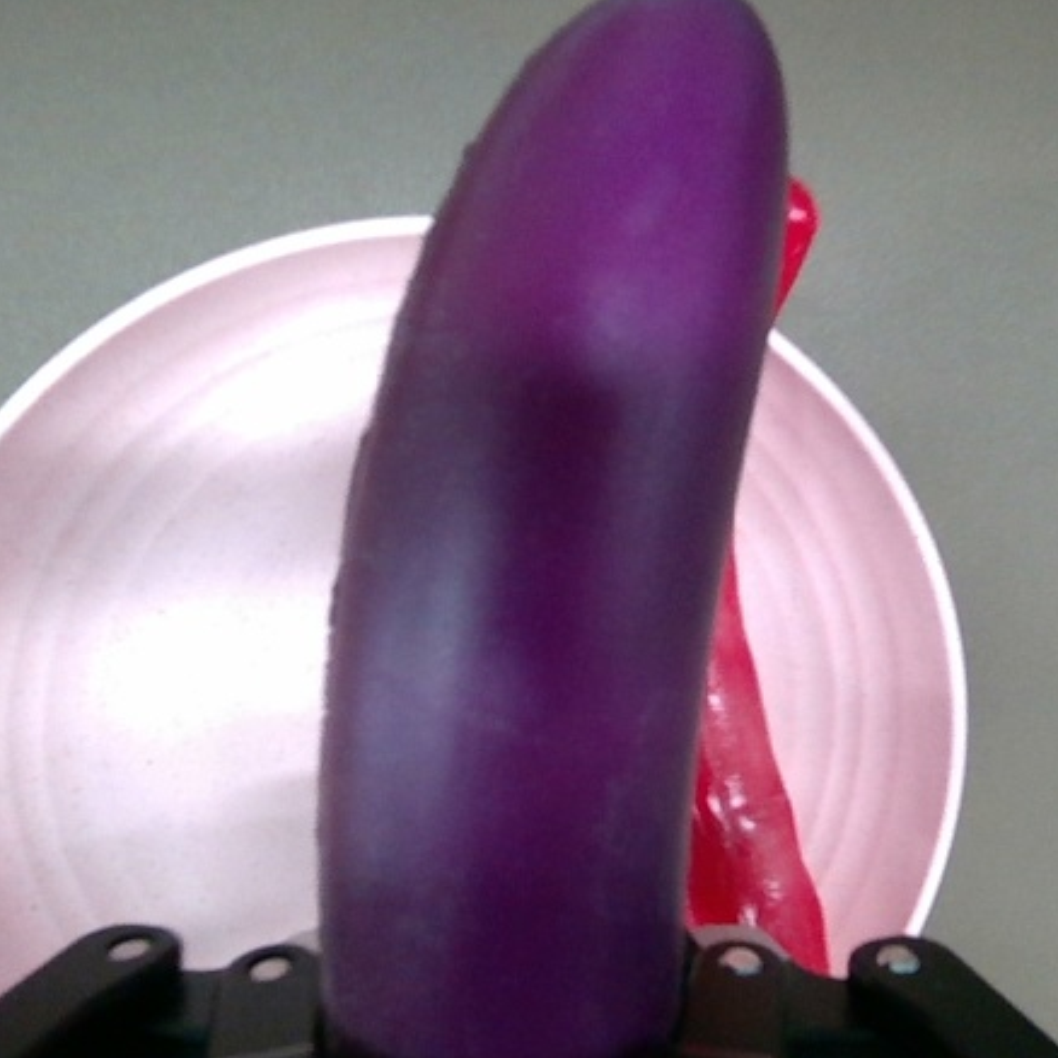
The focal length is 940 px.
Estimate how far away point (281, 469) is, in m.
0.178
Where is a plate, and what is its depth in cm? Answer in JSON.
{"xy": [102, 638], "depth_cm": 17.4}
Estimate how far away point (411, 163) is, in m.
0.182
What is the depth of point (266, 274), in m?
0.160
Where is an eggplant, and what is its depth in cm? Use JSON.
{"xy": [535, 571], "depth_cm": 7.0}
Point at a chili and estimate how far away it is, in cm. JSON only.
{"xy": [754, 786], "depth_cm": 16.7}
